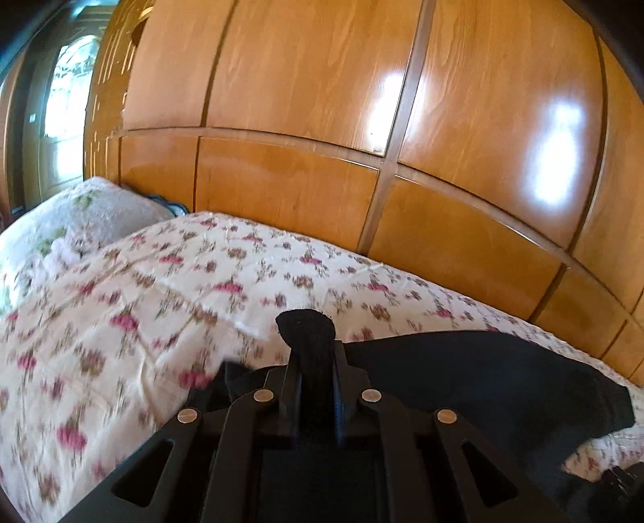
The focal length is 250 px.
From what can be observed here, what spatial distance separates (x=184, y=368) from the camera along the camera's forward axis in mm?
157

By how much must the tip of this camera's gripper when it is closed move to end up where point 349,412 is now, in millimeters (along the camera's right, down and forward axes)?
(11, 8, -60)

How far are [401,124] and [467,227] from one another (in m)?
0.194

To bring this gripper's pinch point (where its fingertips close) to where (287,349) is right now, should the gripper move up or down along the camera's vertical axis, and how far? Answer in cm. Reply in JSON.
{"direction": "down", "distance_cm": 2.6}

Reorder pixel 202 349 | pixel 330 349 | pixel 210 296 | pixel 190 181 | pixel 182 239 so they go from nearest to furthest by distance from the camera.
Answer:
pixel 330 349 < pixel 202 349 < pixel 210 296 < pixel 182 239 < pixel 190 181

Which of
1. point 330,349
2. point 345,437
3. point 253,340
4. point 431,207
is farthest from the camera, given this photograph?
point 431,207

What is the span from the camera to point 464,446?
0.167ft

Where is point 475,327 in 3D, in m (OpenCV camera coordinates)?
(0.221, 0.068, 0.288)

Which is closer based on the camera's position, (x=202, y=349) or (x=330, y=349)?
(x=330, y=349)

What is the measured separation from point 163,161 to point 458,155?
2.029 ft

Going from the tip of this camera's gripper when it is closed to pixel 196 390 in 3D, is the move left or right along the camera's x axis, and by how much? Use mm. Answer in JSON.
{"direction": "left", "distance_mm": 82}

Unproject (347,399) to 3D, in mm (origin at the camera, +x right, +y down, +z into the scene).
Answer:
(11, 40, 76)

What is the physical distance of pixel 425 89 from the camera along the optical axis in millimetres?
265

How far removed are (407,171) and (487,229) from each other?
0.544ft

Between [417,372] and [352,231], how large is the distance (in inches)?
11.31

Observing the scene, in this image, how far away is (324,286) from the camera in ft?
0.963

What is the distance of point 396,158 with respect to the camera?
337 millimetres

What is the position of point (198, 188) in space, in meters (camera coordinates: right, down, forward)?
(-0.253, -0.194, 0.466)

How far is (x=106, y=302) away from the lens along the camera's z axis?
0.181 meters

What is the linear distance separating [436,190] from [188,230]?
38.5 cm

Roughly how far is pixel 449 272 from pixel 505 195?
17.1 cm

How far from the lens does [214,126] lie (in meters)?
0.394

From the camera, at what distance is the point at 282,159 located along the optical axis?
0.390 metres

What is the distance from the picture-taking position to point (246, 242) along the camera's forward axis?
1.108 feet

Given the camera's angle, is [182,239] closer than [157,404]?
No

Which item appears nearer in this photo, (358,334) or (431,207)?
(358,334)

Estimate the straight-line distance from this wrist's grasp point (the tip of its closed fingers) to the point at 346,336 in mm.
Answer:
109
